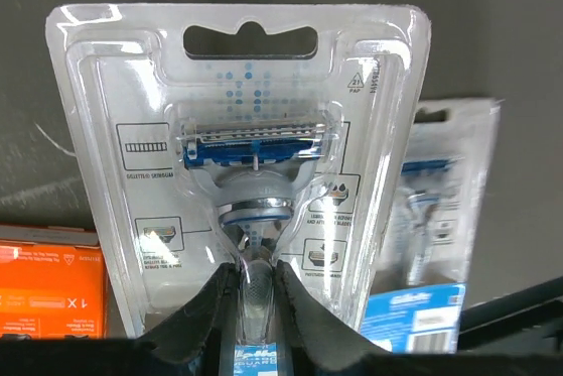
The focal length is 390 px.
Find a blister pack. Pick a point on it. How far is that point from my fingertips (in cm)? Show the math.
Where the fingertips would meet: pixel (255, 272), depth ≈ 14.9 cm
Blister pack: pixel (231, 145), depth ≈ 10.7 cm
Forward = object depth - fingertip depth = 10.7 - 14.9 = -4.2 cm
Right of the fingertips ≈ -0.7 cm
Down from the fingertips ≈ -4.0 cm
Straight-line distance = √(forward² + right² + down²) = √((-4.2)² + (-0.7)² + (-4.0)²) = 5.8 cm
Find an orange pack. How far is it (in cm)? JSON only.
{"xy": [0, 281], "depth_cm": 20.5}
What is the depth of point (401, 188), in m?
0.237
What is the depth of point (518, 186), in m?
0.263
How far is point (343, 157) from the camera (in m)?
0.116
